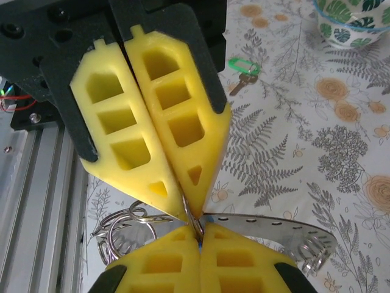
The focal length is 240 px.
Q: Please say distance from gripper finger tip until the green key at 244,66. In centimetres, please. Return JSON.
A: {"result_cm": 30.6}
